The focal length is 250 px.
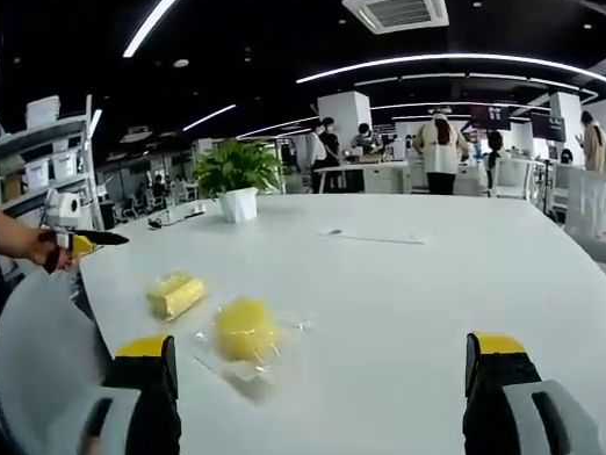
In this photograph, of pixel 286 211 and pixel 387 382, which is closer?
pixel 387 382

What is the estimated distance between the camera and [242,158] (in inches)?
34.14

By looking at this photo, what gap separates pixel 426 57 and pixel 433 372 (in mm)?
4200

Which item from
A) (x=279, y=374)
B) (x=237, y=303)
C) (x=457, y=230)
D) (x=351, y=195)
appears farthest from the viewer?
(x=351, y=195)

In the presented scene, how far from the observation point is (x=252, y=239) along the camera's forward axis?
0.707 metres

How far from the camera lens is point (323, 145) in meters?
3.848

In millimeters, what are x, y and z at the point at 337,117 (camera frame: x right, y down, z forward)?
(762, -2560, 5258)

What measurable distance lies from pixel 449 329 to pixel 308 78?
15.071 feet

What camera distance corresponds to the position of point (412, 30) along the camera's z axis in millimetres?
2225

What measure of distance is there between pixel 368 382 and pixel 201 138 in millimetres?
7028

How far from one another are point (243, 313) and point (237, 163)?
27.51 inches

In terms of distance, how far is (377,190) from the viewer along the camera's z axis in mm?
3164

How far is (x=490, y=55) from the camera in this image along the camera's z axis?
7.066 feet

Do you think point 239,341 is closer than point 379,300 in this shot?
Yes

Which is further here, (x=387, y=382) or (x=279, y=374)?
(x=279, y=374)

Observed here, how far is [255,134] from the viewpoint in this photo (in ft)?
19.397

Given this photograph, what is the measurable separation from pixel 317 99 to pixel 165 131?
153.40 inches

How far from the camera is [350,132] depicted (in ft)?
17.128

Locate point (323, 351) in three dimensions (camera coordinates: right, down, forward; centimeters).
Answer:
(2.2, 14.3, 25.7)

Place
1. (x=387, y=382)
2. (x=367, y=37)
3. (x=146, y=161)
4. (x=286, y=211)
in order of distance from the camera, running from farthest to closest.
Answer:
(x=146, y=161)
(x=367, y=37)
(x=286, y=211)
(x=387, y=382)

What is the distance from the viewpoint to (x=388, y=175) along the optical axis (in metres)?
3.036

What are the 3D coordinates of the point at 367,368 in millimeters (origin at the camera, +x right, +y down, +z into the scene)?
(65, 148, 218)

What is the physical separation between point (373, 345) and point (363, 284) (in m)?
0.141
